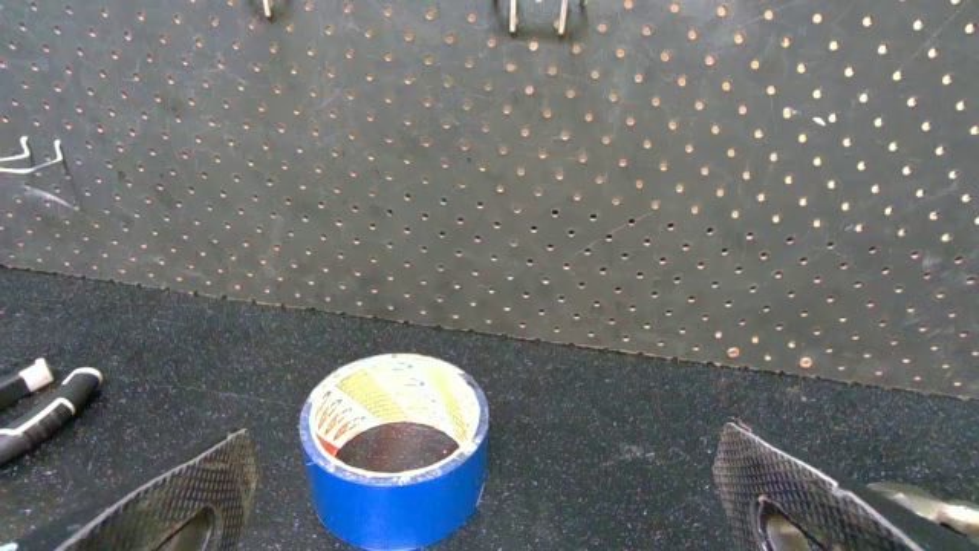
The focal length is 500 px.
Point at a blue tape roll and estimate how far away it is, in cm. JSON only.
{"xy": [383, 510], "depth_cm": 21.6}
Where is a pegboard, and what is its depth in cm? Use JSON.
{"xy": [664, 182], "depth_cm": 32.3}
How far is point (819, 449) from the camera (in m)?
0.297
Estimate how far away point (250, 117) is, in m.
0.357
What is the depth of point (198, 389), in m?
0.311
